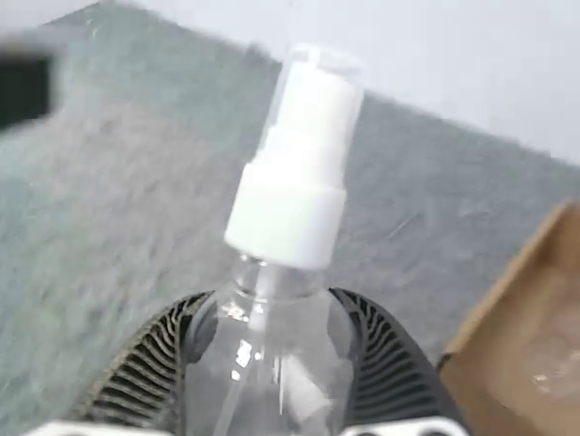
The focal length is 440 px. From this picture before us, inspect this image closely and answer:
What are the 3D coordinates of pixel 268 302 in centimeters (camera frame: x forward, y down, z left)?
(10.8, 2.1, 0.5)

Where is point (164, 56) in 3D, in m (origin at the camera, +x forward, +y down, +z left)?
(0.592, -0.217, 0.169)

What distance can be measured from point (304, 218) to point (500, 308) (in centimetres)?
31.1

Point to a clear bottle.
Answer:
(265, 314)

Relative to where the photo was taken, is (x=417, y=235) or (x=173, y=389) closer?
(x=173, y=389)

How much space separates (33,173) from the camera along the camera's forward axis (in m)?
0.415

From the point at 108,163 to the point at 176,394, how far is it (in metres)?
0.387

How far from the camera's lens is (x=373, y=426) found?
0.255 ft

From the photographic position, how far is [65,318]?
305 mm

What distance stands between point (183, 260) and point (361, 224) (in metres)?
0.163

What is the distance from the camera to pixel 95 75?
54.6 centimetres

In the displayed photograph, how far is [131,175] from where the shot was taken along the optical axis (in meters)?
0.419

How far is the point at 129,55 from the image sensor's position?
1.919 feet

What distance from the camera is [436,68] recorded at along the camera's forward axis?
0.529 meters

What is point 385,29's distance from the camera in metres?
0.543

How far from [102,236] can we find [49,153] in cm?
13.9
